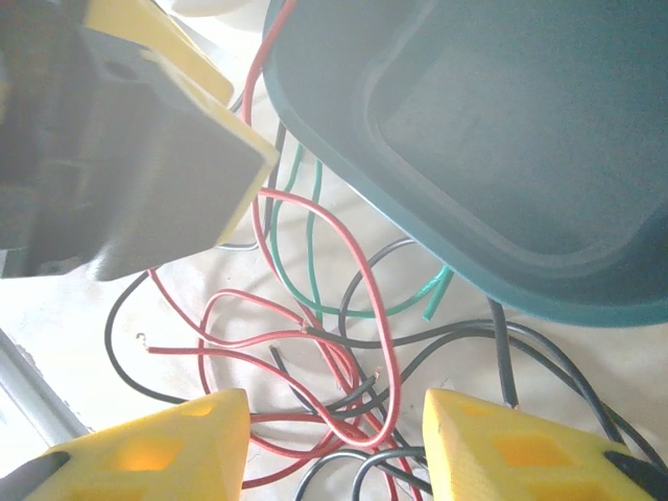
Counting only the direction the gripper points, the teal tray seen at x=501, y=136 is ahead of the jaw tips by 107mm.
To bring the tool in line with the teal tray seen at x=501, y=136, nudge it right.
